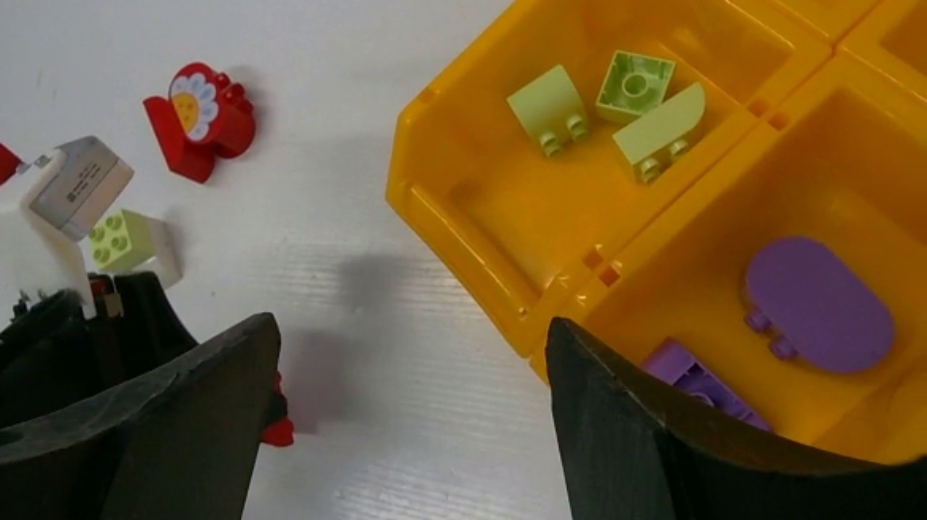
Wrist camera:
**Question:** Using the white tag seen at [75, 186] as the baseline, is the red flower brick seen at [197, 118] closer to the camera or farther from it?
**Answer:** farther

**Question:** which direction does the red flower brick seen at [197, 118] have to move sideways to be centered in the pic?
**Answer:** right

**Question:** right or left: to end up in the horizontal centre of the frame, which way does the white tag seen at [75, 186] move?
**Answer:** right

